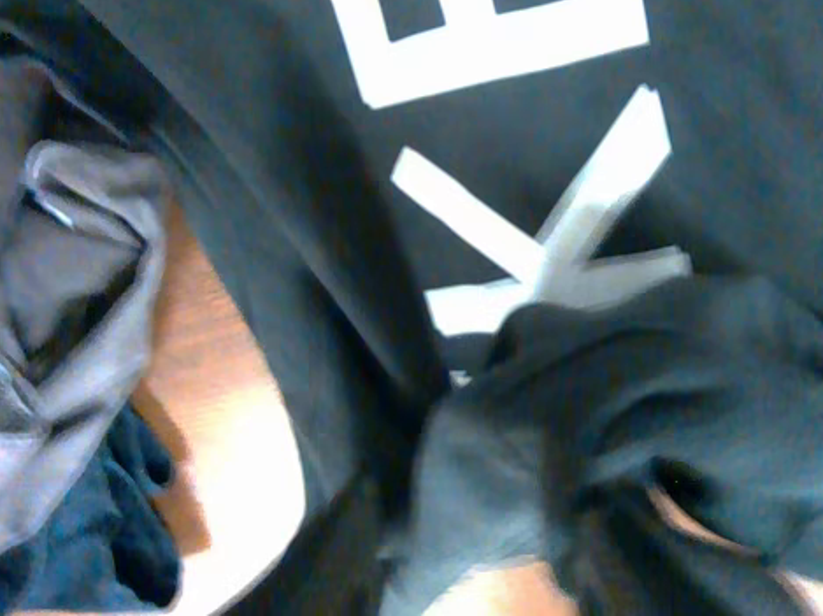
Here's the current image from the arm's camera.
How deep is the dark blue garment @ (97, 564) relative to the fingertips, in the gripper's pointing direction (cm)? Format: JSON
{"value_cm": 8.4}

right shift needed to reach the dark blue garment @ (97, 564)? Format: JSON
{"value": false}

